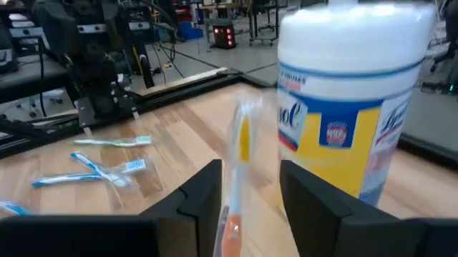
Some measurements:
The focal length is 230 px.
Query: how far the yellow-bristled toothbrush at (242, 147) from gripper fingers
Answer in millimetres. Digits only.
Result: 15
